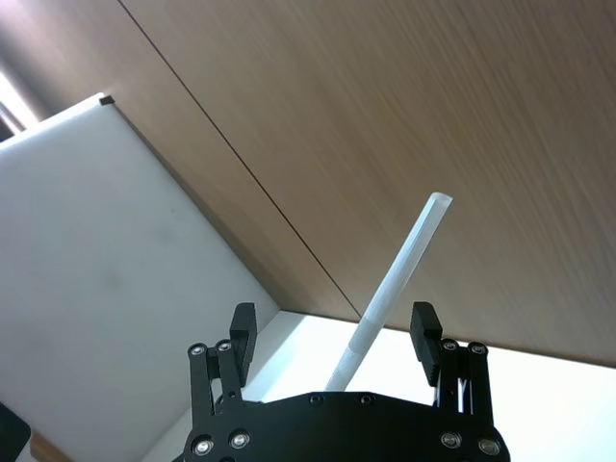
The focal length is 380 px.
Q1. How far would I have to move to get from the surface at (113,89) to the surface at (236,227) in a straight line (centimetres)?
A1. approximately 38 cm

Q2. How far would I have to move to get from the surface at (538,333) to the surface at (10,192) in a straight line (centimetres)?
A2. approximately 90 cm

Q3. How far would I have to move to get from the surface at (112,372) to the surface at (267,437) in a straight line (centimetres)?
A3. approximately 83 cm

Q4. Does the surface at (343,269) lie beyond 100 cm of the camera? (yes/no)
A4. no

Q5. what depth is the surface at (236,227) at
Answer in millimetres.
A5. approximately 830 mm

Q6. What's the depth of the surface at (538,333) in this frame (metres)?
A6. approximately 0.43 m

